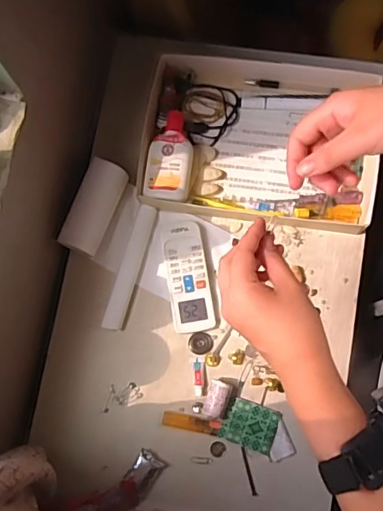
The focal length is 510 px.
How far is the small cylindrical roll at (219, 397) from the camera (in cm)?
64.8
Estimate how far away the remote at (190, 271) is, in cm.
68.3
